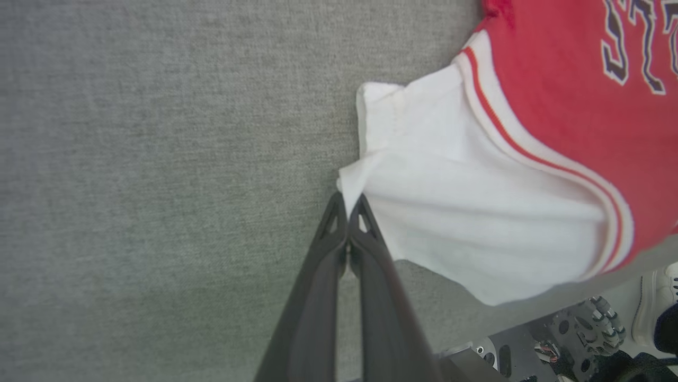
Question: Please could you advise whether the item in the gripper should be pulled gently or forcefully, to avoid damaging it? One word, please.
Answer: Gently

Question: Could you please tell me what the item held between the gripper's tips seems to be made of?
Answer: Soft fabric

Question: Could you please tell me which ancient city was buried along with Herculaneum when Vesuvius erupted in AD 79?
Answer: Pompeii

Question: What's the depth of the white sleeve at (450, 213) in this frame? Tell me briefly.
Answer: The camera is 4.6 inches from the white sleeve at (450, 213).

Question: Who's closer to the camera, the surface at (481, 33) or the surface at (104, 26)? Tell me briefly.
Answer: It looks like the surface at (104, 26) is nearer.

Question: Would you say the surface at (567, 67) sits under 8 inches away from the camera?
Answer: yes

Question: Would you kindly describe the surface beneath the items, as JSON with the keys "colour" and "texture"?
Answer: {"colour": "grey", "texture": "woven"}

